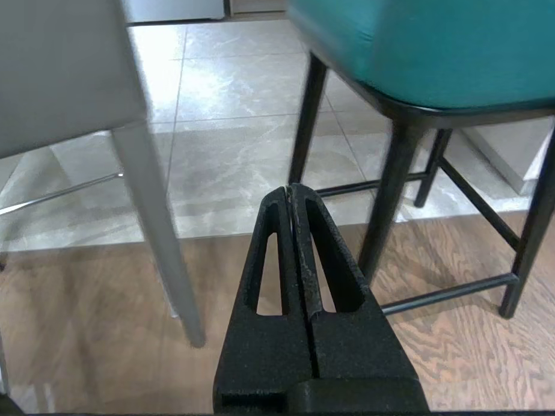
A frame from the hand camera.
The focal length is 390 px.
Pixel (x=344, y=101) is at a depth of 147.4 centimeters.
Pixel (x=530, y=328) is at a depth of 80.7 centimeters.
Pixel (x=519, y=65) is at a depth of 36.4 centimeters.
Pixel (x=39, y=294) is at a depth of 84.0 centimeters.
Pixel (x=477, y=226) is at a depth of 100.7 centimeters.
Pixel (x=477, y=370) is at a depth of 74.3 centimeters.
